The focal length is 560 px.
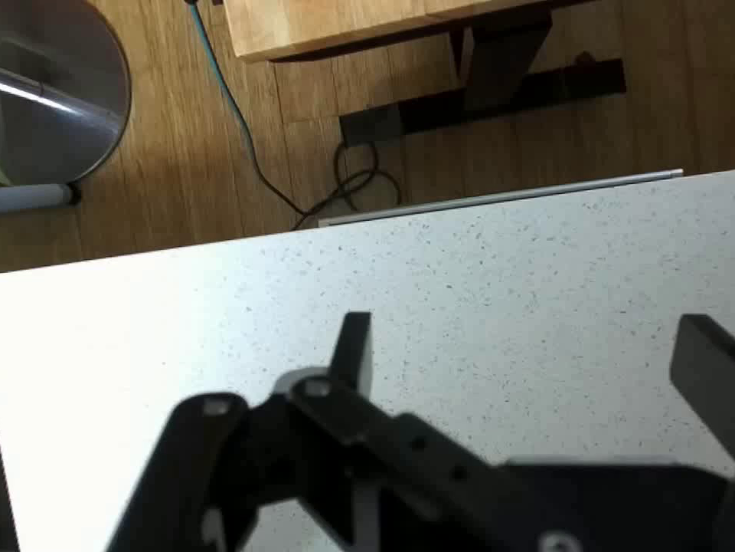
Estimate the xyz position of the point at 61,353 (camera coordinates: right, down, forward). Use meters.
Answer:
(-0.247, 0.063, 0.480)

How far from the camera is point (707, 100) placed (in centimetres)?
121.9

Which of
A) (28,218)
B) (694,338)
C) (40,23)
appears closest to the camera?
(694,338)

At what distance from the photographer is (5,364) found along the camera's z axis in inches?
19.18

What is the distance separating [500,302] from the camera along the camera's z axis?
428 millimetres

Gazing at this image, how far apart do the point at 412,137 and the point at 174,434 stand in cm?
128.3

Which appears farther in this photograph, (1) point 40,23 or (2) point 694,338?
(1) point 40,23

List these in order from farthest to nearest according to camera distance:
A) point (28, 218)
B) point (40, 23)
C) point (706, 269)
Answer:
point (28, 218), point (40, 23), point (706, 269)

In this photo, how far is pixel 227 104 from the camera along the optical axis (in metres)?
1.41

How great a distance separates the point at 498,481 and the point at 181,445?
0.184 ft

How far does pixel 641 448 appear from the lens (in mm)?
422

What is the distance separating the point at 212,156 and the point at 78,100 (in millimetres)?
306

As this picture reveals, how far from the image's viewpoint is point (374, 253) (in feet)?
1.44

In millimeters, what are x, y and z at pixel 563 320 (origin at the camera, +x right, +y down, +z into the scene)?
(152, 34, 423)

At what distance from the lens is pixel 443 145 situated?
1.32m

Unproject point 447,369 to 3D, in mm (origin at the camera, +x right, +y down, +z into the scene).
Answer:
(63, 73, 438)

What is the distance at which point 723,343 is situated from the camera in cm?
13.2

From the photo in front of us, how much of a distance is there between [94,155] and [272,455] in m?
1.43

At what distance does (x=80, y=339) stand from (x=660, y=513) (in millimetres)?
481

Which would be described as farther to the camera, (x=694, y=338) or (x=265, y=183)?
(x=265, y=183)

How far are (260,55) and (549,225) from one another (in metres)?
0.36

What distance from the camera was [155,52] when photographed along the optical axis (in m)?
1.43

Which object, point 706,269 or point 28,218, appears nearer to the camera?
point 706,269
